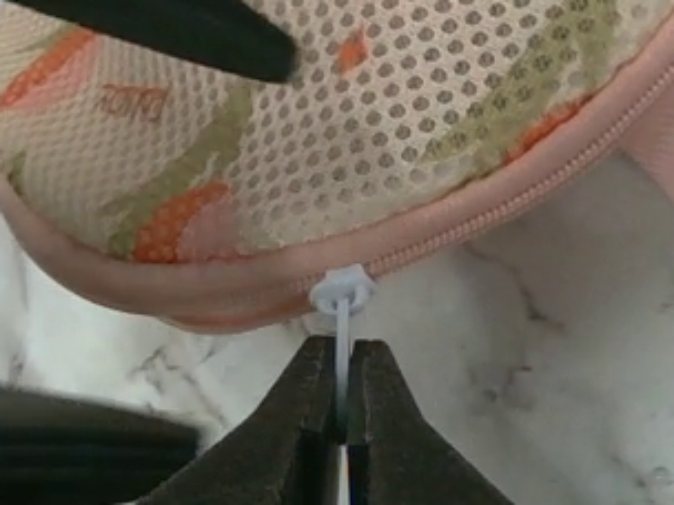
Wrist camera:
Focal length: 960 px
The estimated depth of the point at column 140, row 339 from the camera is 0.241 m.
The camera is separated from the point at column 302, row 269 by 0.141 m.
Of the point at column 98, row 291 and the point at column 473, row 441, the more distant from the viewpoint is the point at column 473, row 441.
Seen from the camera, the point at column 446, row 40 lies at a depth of 0.134 m.
